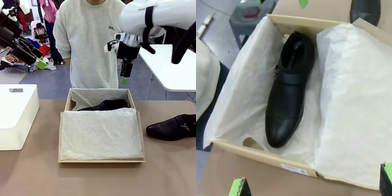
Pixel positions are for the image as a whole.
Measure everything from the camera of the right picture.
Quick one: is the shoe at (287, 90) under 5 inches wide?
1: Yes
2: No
1: Yes
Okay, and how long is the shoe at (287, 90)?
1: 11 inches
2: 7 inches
1: 11 inches
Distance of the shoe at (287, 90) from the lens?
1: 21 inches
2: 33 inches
1: 21 inches
